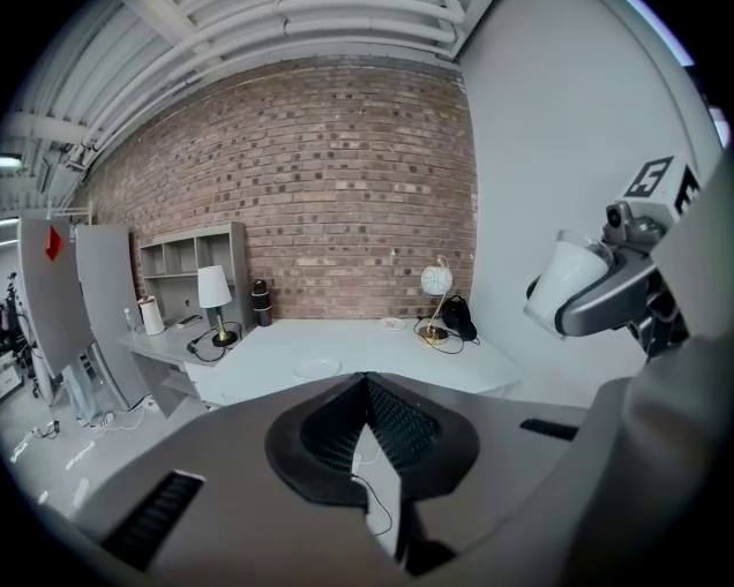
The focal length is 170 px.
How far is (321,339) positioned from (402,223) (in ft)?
2.415

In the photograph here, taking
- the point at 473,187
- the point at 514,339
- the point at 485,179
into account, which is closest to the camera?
the point at 514,339

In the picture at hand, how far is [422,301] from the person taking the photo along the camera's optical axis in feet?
3.372

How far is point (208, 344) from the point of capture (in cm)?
67.3

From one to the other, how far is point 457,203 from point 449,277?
1.795 ft

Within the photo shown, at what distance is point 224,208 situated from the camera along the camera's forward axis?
2.587 ft

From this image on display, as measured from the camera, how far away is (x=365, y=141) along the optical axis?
2.508ft

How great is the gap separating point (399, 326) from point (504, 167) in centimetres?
100.8

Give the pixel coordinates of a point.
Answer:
[367, 377]

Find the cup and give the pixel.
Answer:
[568,284]

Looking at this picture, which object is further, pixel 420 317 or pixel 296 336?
pixel 420 317

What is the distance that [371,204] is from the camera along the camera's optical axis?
863 mm

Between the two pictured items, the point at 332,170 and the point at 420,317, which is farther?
the point at 420,317

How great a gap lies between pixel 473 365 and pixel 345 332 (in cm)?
60.3

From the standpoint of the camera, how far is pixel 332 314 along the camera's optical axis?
1.007 metres

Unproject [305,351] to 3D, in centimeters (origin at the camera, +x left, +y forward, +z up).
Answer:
(26.1, 69.4, -24.5)

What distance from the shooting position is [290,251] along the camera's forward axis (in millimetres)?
894

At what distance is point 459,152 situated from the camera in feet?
2.639

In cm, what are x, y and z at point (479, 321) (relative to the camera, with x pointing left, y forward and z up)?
(-68.1, 94.4, -16.9)
